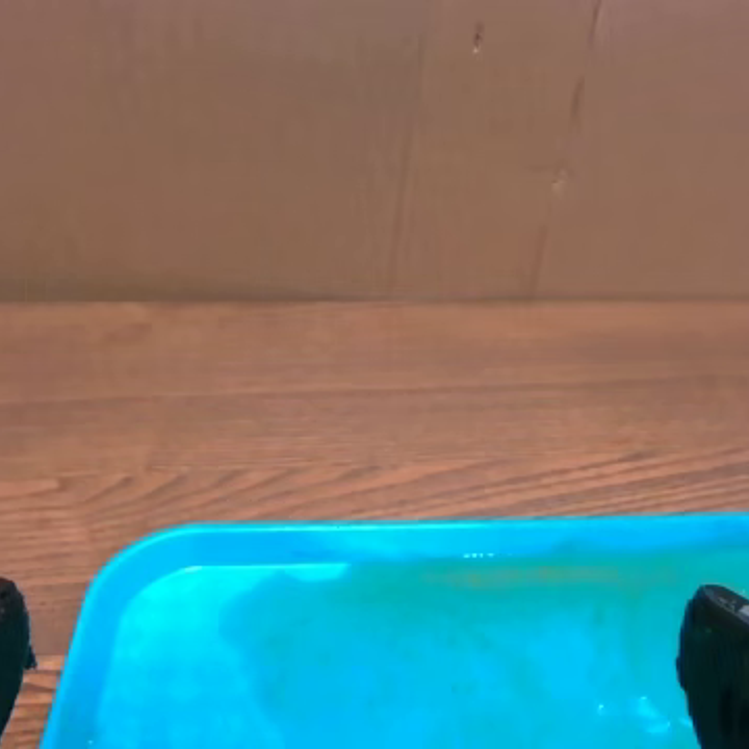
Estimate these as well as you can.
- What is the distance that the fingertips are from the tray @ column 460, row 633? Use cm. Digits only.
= 23.0
